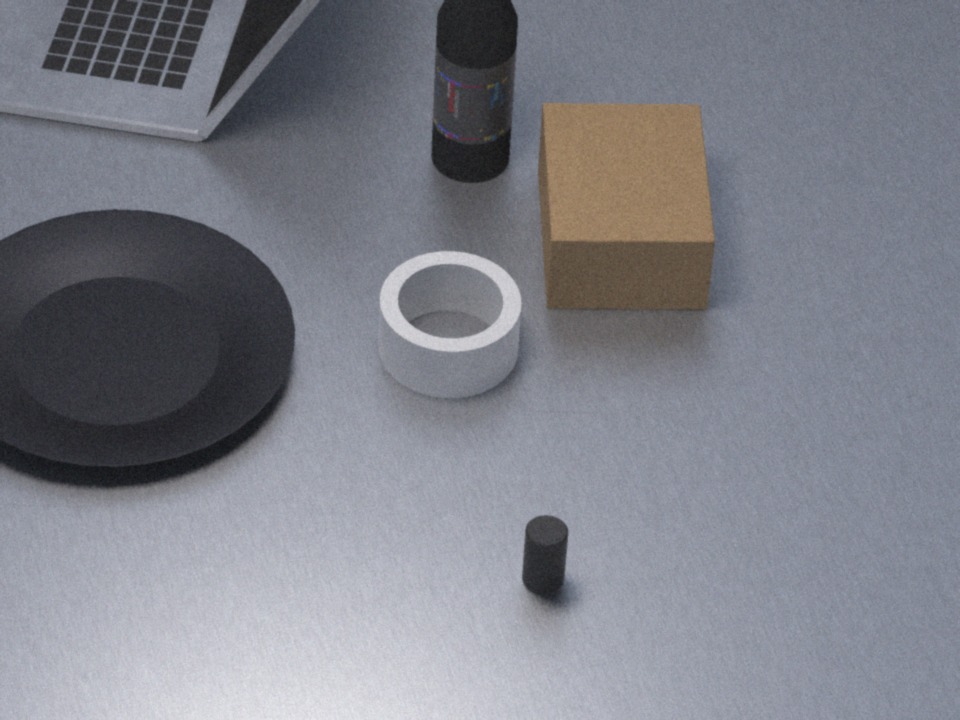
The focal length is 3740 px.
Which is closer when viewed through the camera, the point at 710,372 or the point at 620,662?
the point at 620,662

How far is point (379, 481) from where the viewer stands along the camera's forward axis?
2.62m

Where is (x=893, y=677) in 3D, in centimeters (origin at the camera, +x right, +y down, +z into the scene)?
(27.8, 21.4, 251.9)

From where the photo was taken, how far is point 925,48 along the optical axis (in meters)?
2.97

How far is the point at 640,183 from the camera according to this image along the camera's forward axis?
9.003 feet

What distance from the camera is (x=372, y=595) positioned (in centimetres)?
255.1

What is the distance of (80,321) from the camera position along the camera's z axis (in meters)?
2.71

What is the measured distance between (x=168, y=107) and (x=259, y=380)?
0.989 ft

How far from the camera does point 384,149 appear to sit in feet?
9.39

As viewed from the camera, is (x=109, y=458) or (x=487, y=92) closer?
(x=109, y=458)

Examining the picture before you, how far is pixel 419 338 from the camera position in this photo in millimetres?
2656

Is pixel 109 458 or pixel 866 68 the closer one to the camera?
pixel 109 458

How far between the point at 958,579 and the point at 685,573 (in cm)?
18.9

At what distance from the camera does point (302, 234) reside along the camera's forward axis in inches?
109.99

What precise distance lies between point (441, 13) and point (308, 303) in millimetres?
235

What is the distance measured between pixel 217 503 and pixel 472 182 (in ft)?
1.24

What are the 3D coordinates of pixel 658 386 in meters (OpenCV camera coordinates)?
(0.129, 0.019, 2.699)
